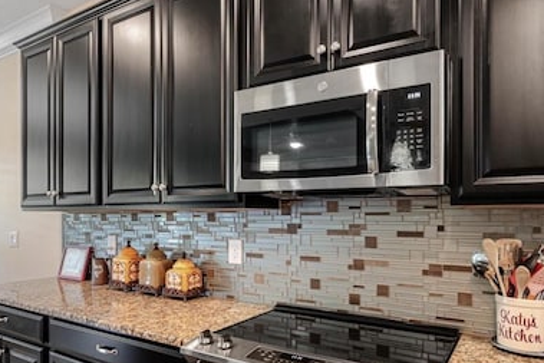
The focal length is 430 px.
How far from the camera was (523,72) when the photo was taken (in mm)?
1226

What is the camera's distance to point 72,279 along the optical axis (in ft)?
8.56

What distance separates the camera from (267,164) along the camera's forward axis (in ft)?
5.20

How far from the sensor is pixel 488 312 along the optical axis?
151 centimetres

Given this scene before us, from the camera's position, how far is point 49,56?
97.4 inches

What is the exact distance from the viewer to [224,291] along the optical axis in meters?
2.12

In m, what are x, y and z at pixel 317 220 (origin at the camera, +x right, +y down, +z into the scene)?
(0.19, 0.17, 1.88)

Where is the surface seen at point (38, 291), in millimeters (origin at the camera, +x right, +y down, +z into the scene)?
(-1270, 599, 2213)

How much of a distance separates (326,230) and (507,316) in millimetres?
741

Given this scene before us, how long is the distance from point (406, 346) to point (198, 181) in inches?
40.1

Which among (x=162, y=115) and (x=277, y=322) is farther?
(x=162, y=115)

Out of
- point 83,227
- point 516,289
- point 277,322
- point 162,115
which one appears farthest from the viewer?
point 83,227

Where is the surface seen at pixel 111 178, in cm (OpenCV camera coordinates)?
(-82, -1, 214)

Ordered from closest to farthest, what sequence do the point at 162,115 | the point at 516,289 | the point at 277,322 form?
the point at 516,289
the point at 277,322
the point at 162,115

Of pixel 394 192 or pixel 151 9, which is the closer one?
pixel 394 192

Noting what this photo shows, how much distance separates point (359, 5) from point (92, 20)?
148 cm

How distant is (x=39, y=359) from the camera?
1.85 metres

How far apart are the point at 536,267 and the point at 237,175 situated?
40.5 inches

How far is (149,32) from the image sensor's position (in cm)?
204

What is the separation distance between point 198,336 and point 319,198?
0.76 meters

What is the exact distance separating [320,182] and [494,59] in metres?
0.59

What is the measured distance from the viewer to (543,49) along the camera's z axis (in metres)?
1.21

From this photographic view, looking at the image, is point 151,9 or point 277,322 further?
point 151,9
